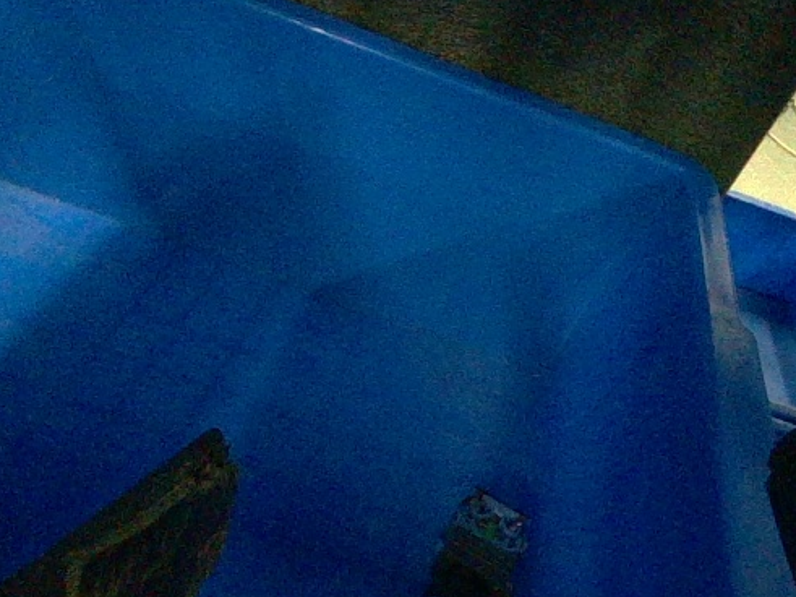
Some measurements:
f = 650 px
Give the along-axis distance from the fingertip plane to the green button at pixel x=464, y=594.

9.7 cm

